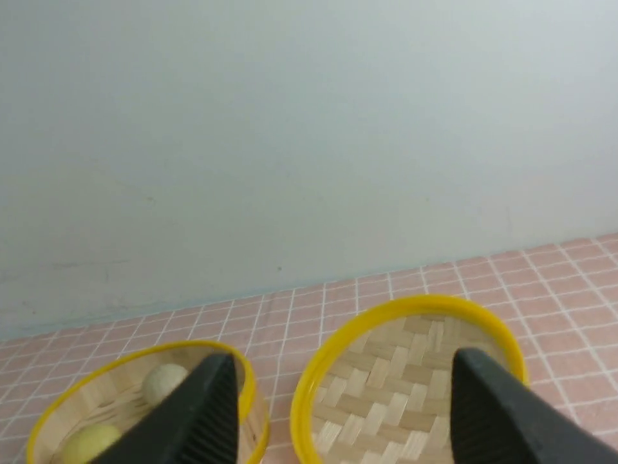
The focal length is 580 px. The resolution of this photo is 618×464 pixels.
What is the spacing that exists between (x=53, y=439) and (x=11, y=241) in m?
0.424

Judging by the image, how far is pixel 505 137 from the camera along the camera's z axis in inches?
30.22

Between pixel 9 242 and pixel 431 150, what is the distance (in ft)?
2.130

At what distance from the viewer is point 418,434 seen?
0.506 meters

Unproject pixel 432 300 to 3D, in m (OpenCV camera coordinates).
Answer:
(0.125, 0.069, 0.584)

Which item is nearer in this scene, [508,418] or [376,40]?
[508,418]

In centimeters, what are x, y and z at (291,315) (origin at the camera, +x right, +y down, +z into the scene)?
(-2.4, 11.5, 80.0)

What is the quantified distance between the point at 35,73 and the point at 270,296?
44.2 cm

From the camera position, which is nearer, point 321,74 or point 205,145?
point 321,74

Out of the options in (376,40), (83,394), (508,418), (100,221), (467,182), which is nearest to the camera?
(508,418)

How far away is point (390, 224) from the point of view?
830mm

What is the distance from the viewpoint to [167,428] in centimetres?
8.6

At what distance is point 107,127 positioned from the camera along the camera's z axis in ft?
2.677

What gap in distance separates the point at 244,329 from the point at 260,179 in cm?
21.0

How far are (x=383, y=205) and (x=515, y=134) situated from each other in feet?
0.644

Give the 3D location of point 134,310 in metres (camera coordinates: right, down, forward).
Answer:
(-0.277, 0.125, 0.930)

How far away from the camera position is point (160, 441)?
8.2 cm

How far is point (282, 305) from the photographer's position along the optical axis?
837mm

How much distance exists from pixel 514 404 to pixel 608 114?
761 mm

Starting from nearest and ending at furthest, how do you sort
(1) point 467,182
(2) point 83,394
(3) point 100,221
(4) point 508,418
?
(4) point 508,418 → (2) point 83,394 → (1) point 467,182 → (3) point 100,221

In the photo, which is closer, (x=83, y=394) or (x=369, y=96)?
(x=83, y=394)

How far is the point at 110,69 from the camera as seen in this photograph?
30.82 inches

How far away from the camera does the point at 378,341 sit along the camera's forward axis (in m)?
0.601
